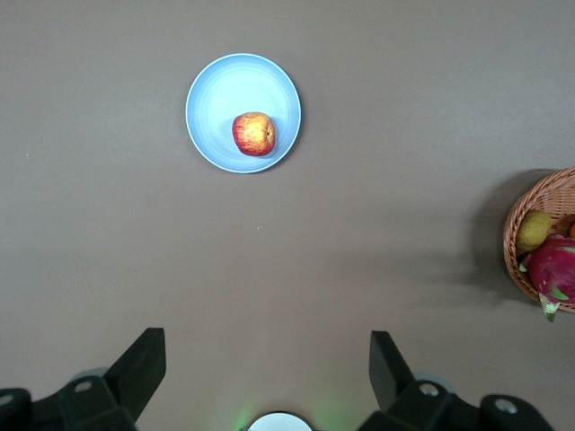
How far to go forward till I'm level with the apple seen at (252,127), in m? 0.405 m
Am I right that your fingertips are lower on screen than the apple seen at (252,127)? Yes
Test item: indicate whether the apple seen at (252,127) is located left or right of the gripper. Left
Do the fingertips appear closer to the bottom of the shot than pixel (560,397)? No
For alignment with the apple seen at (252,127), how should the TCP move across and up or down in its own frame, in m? Left by 0.050 m, up by 0.173 m
